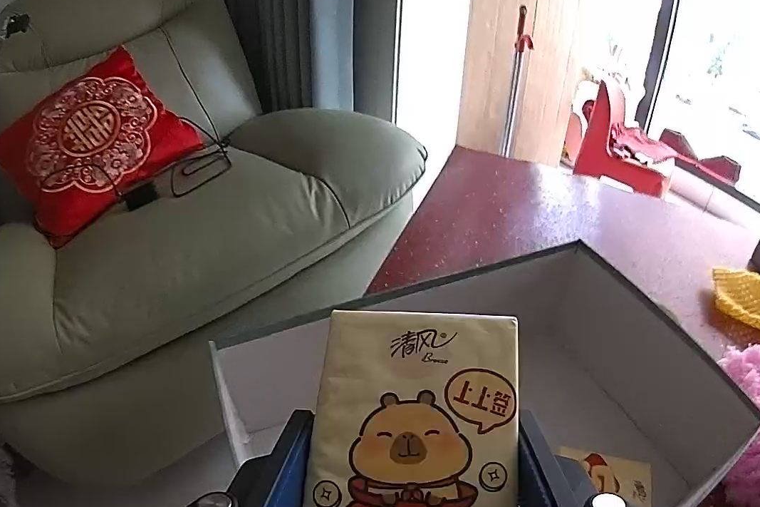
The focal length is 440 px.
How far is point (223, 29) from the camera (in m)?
0.962
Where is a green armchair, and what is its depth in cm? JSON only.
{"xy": [77, 348], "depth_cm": 48.3}
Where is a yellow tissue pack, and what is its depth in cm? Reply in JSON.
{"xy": [409, 499], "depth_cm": 9.3}
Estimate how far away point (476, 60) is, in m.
1.380
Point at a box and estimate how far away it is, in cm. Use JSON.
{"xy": [612, 377], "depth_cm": 32.4}
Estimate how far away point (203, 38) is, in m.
0.907
